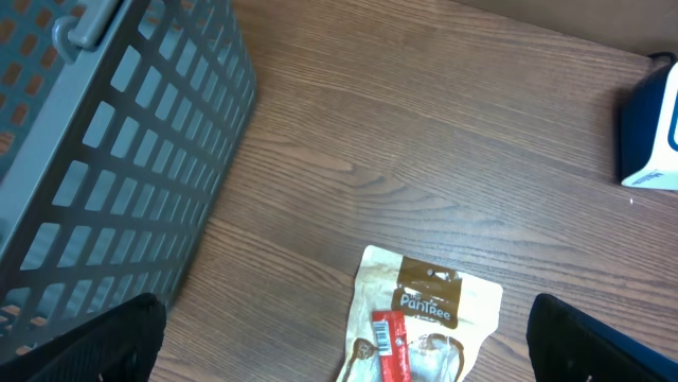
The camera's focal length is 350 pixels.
Measuring the gap starting at the barcode and ending at the gripper, which direction would the ruler point, from the camera's view, left or right? Return JSON.
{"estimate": "left"}
If the right side of the image is trimmed away right up to the gripper, is the barcode removed? Return JSON.
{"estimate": "yes"}
